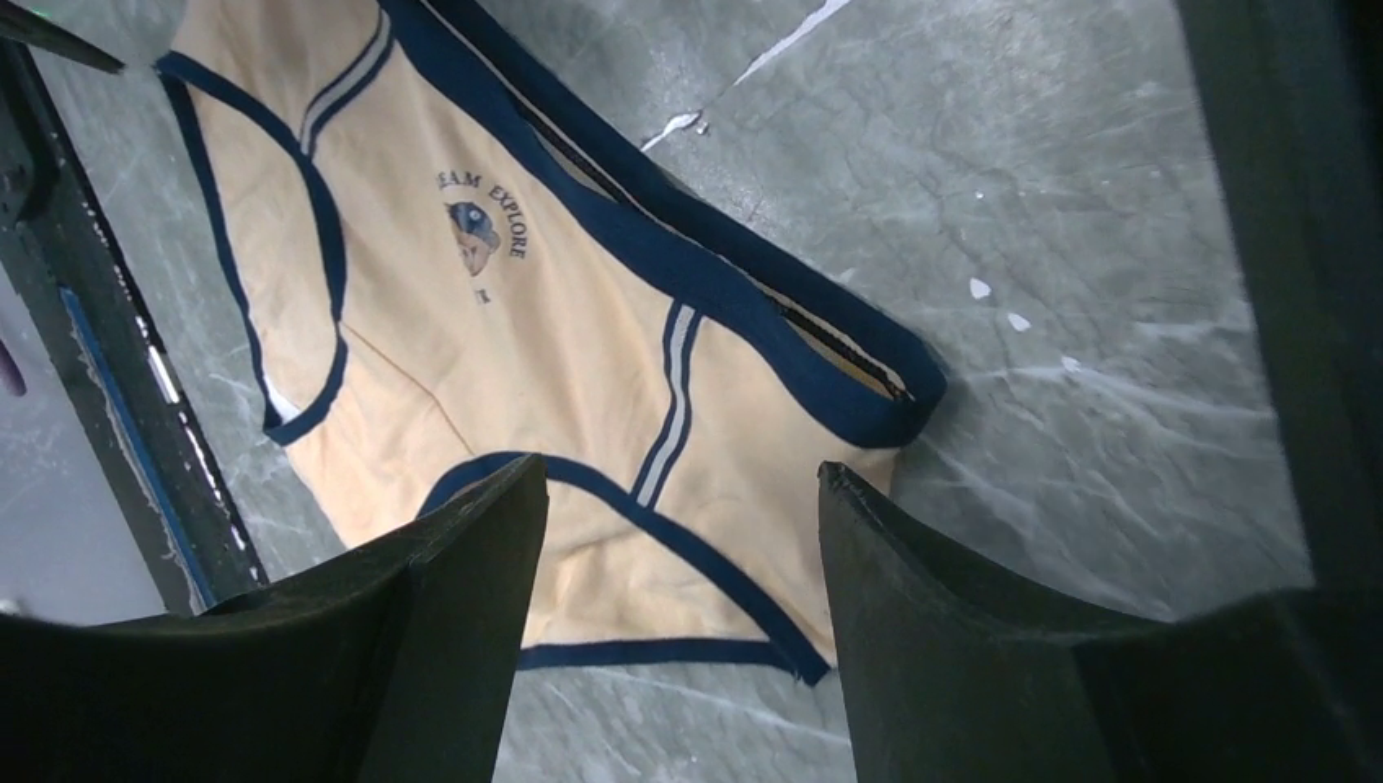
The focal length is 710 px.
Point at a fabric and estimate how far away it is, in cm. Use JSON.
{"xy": [506, 302], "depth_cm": 22.2}
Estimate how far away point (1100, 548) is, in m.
0.152
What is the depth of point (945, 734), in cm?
6.9
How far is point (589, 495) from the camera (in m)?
0.221
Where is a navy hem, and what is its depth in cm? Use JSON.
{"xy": [185, 72], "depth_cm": 26.1}
